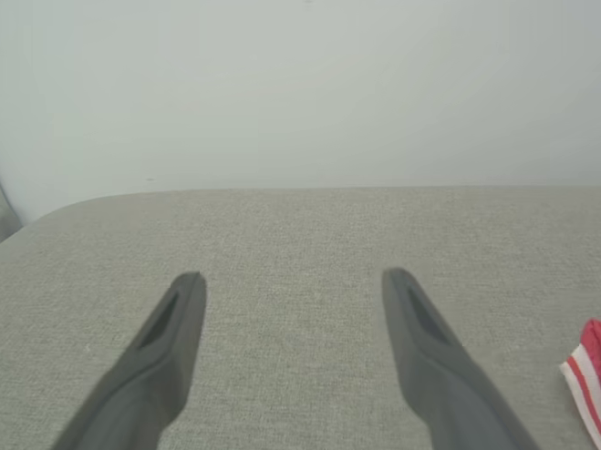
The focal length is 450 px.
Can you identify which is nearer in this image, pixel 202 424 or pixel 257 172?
pixel 202 424

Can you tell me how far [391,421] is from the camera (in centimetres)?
21.3

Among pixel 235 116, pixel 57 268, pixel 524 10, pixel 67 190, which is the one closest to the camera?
pixel 57 268

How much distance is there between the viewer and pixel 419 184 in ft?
2.113

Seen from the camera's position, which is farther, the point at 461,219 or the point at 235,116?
the point at 235,116

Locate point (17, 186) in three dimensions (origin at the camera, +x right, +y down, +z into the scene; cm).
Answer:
(-48.1, -6.6, 77.5)

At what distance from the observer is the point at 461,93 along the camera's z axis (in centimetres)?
57.8

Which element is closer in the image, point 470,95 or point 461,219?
point 461,219

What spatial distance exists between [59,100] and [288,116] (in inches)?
13.65

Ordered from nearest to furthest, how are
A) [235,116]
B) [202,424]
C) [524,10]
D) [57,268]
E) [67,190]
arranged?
[202,424] → [57,268] → [524,10] → [235,116] → [67,190]

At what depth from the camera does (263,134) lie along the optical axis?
2.142 ft

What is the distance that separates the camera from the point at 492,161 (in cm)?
61.3

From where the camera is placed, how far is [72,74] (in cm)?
65.7

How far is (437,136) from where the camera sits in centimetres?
60.9

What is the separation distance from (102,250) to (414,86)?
0.426 m

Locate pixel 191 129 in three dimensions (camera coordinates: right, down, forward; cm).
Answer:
(-15.8, -14.0, 67.0)

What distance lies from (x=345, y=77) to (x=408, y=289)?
21.33 inches

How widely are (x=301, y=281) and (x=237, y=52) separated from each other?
0.401 meters

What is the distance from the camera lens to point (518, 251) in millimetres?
323

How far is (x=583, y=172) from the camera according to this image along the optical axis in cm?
59.8

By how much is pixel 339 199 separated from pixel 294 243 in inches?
3.73

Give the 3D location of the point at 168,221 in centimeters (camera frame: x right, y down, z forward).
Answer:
(-12.4, -0.3, 42.8)

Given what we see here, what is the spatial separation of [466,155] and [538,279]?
14.02 inches
